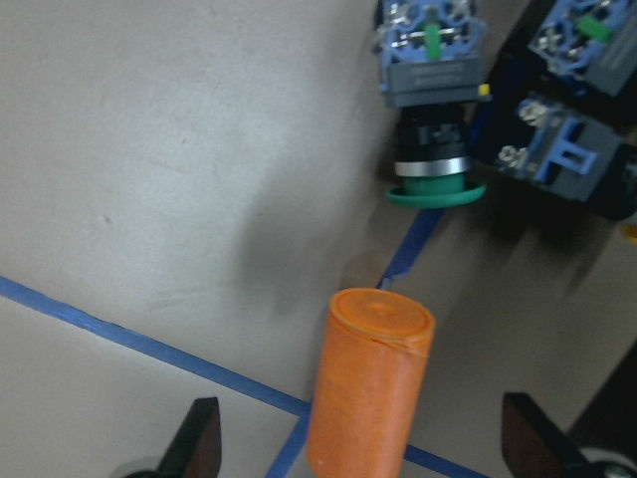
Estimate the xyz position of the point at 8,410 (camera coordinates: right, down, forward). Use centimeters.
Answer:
(-16.3, 8.8, 23.9)

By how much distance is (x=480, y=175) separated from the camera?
0.20 meters

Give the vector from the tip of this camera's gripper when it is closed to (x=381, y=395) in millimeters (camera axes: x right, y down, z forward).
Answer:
(12, 5, 25)

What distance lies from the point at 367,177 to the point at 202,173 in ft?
0.24

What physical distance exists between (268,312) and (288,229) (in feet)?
0.14

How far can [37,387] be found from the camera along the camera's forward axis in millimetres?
235

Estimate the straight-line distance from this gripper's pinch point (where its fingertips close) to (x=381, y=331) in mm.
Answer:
33

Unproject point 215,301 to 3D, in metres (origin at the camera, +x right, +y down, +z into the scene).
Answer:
(-0.051, 0.029, 0.221)

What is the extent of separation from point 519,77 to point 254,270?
138 mm

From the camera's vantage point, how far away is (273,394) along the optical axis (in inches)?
9.39

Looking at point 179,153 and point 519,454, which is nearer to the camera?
point 519,454

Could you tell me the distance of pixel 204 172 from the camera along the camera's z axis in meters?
0.20

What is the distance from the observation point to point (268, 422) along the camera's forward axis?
243mm

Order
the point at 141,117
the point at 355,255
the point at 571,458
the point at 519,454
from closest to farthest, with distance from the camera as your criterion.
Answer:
the point at 571,458 → the point at 519,454 → the point at 141,117 → the point at 355,255

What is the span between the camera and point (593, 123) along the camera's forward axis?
0.16 metres

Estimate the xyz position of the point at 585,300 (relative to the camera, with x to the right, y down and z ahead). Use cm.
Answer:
(12.8, 2.9, 22.3)

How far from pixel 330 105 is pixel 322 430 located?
0.14 metres

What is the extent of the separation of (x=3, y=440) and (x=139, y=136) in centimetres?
18.4

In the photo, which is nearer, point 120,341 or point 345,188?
point 345,188

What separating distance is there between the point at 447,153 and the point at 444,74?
28 millimetres

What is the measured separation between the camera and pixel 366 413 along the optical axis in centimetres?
18.9

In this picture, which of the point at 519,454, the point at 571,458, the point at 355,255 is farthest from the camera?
the point at 355,255

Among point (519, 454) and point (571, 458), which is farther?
point (519, 454)

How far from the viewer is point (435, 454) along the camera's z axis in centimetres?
25.2

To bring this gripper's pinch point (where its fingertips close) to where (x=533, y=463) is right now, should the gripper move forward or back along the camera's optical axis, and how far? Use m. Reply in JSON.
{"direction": "back", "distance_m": 0.038}

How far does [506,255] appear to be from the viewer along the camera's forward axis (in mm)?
215

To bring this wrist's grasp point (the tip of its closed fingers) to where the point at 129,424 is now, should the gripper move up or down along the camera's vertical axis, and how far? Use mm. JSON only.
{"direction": "down", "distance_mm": 39}
